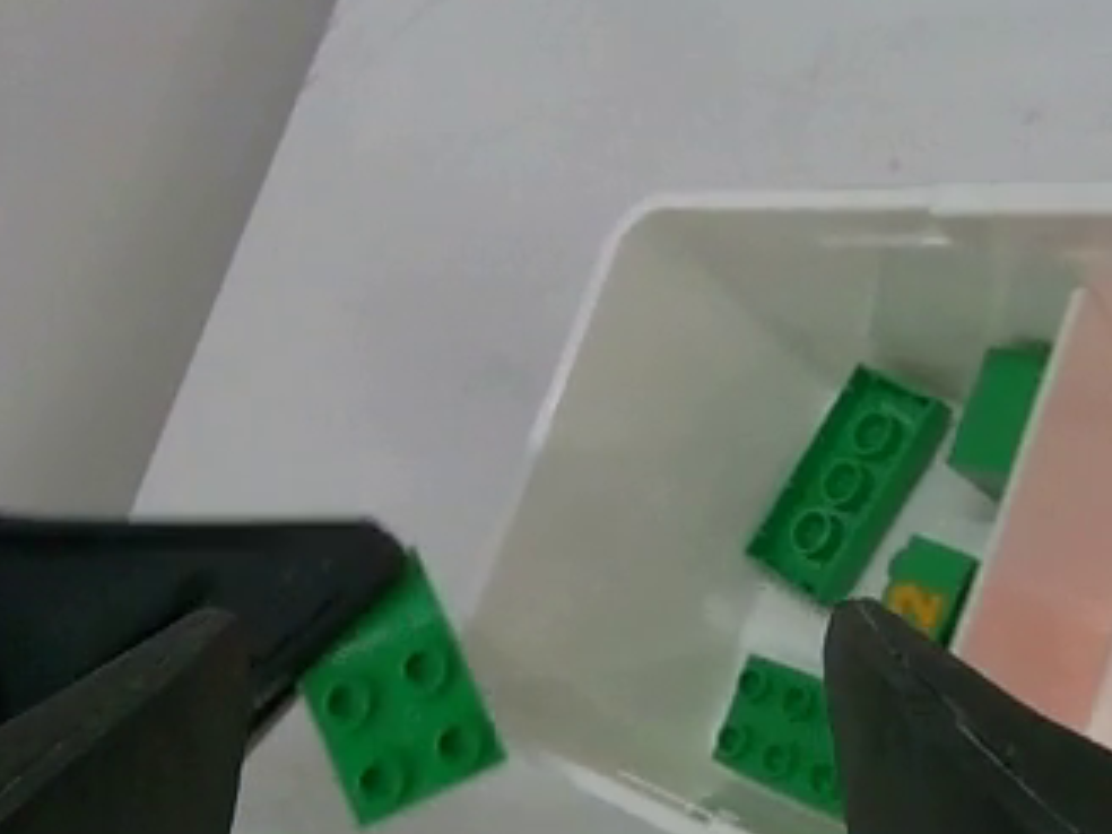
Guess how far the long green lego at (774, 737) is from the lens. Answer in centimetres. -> 35.1
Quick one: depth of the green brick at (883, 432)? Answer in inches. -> 14.4
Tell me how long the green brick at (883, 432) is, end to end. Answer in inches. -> 2.5
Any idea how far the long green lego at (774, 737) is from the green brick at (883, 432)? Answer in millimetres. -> 88
